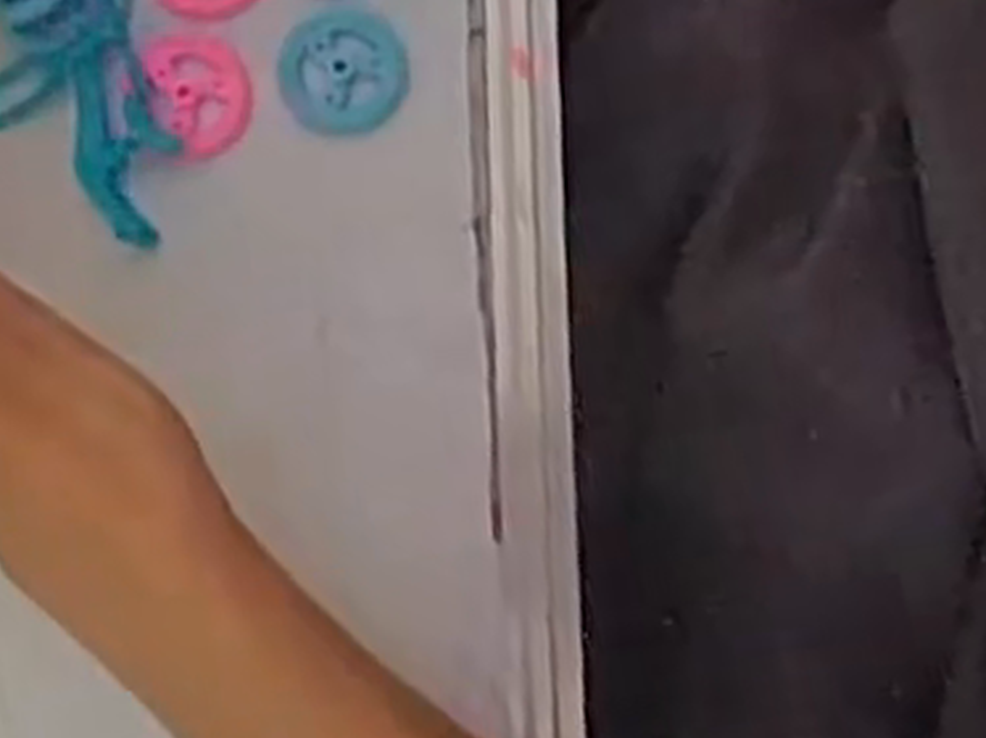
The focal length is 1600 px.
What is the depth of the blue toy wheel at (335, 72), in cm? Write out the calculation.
Opposite edges: (345, 5), (345, 138)
True span ≈ 3.2 cm
Span in the image = 138 − 5 = 133 px
Distance = focal length × true span ÷ span in the image = 1600 × 3.2 ÷ 133 = 38.5 cm
